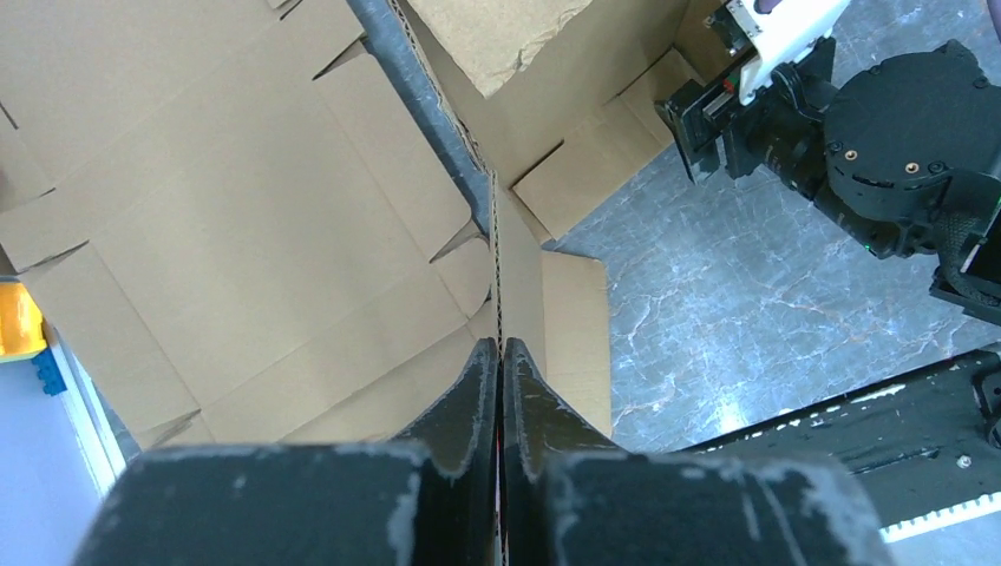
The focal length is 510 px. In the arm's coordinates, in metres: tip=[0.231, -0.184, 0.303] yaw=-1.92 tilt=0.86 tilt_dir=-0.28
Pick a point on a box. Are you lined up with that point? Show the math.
Box: at (252, 256)
Where the gripper would land if it went straight down: (529, 296)
Error right in the picture: about -0.241 m
Error up in the picture: about 0.034 m
Picture right, in the arm's axes = (cos(yaw), sin(yaw)) = (cos(-1.92), sin(-1.92)) = (-0.342, -0.940)
Picture up, in the arm's axes = (-sin(yaw), cos(yaw)) = (0.940, -0.342)
Move = error right * picture right + error up * picture up = -0.241 * (-0.342, -0.940) + 0.034 * (0.940, -0.342) = (0.114, 0.215) m
Target = tip + move = (0.231, -0.184) + (0.114, 0.215) = (0.345, 0.031) m
Distance to move = sqrt(0.114^2 + 0.215^2) = 0.243 m
Lined up (within 0.02 m)? 0.243 >= 0.02, so no
